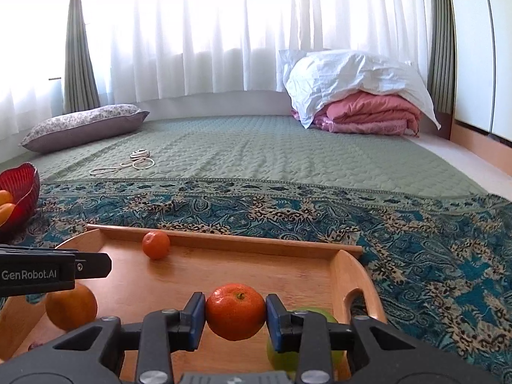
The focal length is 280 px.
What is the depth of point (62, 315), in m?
0.20
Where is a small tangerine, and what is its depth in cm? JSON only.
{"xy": [235, 312], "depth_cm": 12.4}
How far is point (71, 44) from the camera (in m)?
1.16
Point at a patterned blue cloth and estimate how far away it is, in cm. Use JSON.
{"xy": [443, 255], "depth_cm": 29.9}
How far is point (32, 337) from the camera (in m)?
0.21
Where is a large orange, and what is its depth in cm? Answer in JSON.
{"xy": [71, 306], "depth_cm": 20.4}
